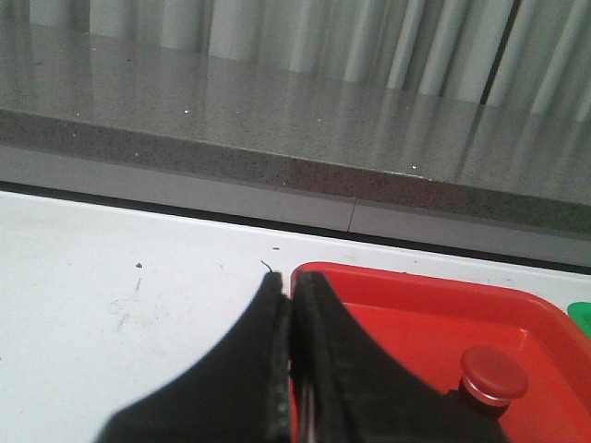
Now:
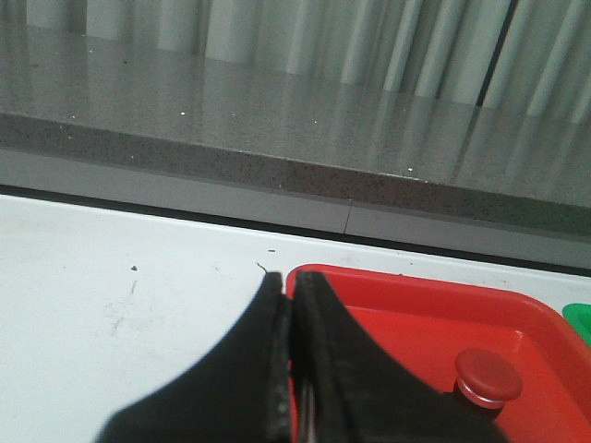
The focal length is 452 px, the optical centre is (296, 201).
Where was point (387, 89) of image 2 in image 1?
[390, 87]
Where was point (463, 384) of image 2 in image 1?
[468, 382]
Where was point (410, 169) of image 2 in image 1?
[414, 167]
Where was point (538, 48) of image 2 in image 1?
[542, 46]
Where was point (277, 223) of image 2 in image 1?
[281, 221]
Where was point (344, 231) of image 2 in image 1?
[349, 229]
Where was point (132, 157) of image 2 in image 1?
[136, 154]
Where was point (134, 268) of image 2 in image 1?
[139, 265]
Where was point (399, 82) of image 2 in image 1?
[402, 81]
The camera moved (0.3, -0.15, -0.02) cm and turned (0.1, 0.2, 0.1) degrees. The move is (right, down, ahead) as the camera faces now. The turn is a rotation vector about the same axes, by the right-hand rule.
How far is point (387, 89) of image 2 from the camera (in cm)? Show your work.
In image 1: (390, 87)
Lens distortion: small
With the camera's turn undone = (390, 87) rotated by (-0.1, -0.2, -0.1) degrees = (388, 88)
Disparity in x = 388 - 387 = 1 px, too small to triangulate
Depth by eye ≈ 117.0 cm
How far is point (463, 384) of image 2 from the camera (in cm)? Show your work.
In image 1: (468, 382)
Lens distortion: small
With the camera's turn undone = (468, 382) rotated by (-0.1, -0.2, -0.1) degrees = (467, 382)
Disparity in x = 467 - 463 = 4 px, too small to triangulate
Depth by eye ≈ 26.7 cm
